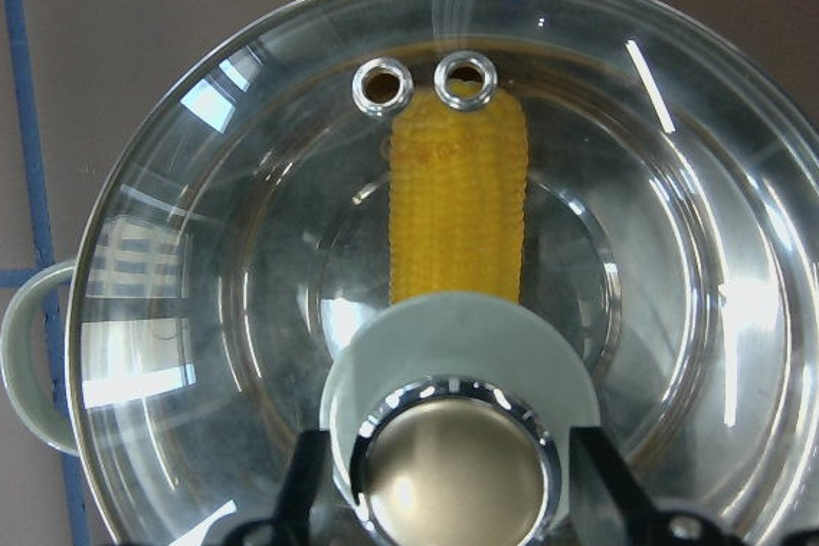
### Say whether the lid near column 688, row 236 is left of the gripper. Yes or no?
No.

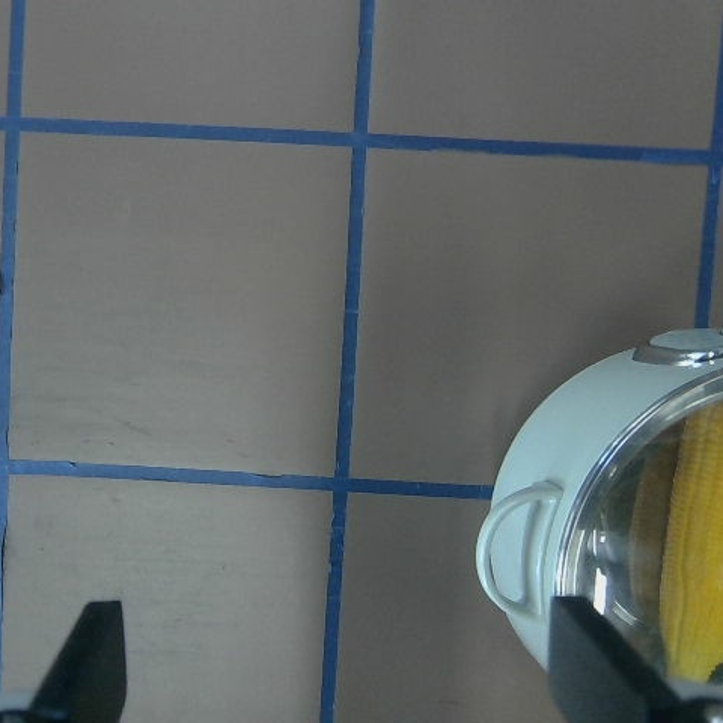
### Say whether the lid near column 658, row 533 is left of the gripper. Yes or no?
No.

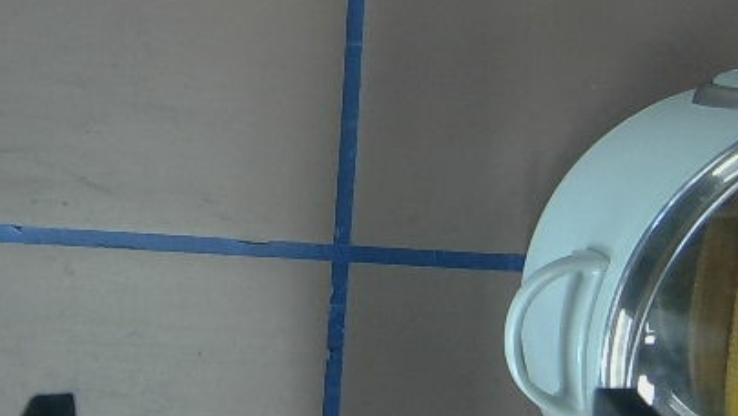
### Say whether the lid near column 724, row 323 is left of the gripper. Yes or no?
No.

